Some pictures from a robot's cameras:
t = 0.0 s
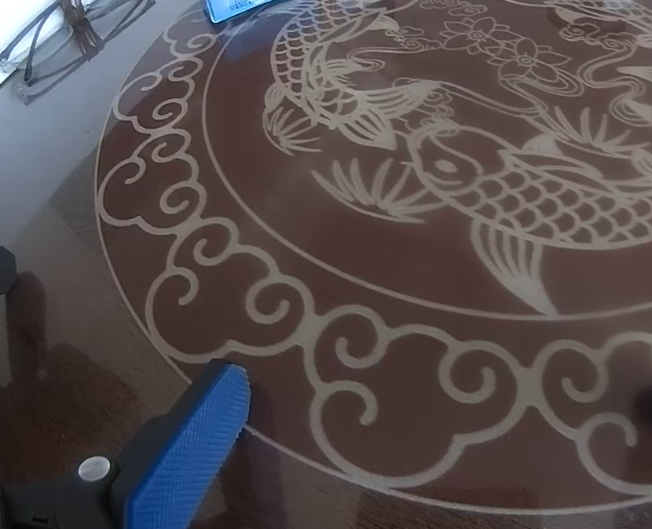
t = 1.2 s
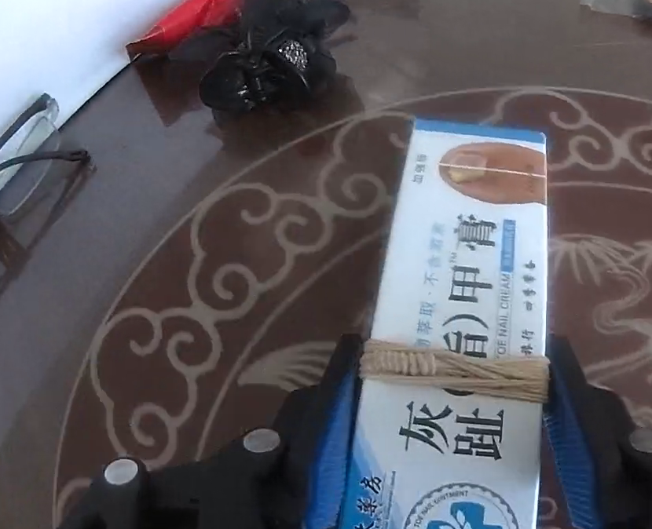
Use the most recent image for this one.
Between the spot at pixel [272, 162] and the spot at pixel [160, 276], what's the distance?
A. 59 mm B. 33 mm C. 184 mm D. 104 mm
A
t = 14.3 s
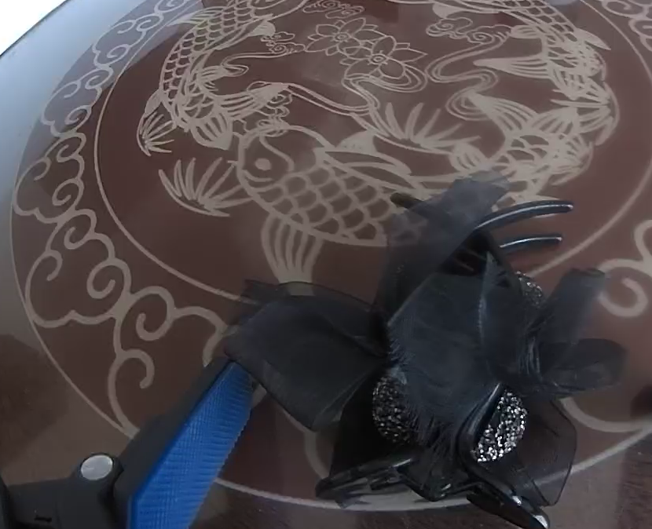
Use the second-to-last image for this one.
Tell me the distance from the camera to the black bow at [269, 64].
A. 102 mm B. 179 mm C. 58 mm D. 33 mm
B
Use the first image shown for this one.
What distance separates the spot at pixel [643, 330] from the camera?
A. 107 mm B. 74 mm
A
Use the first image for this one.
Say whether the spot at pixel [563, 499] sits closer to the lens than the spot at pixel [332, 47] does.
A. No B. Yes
B
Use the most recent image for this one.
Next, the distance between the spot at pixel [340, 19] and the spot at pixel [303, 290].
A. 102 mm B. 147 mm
B
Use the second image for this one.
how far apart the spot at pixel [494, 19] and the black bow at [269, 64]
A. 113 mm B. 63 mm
A
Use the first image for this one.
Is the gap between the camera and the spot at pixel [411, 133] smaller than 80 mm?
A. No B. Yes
A
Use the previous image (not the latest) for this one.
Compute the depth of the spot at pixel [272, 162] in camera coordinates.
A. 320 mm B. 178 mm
B
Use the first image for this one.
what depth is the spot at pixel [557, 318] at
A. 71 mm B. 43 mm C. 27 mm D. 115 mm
D
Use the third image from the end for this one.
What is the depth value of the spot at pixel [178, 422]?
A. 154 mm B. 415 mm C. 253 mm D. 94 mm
D
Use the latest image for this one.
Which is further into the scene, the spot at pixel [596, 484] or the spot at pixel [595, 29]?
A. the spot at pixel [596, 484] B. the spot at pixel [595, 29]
B
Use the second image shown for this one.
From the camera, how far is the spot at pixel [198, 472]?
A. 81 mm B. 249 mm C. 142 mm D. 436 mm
A
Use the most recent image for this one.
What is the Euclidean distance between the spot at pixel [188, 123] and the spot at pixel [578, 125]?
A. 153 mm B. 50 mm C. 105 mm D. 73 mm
A
